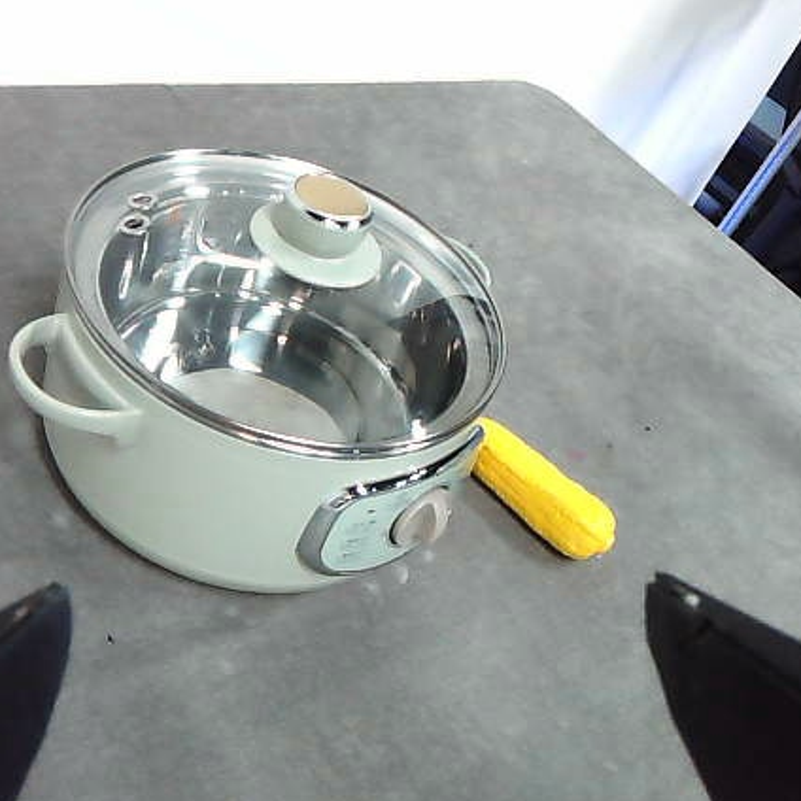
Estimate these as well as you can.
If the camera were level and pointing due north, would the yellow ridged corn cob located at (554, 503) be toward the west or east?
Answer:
east
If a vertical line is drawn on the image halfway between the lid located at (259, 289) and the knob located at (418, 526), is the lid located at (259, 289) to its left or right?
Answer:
left
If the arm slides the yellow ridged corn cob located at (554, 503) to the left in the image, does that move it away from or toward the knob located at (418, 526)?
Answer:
toward
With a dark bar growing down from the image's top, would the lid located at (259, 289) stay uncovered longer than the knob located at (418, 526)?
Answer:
no
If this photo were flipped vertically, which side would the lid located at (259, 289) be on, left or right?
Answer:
left
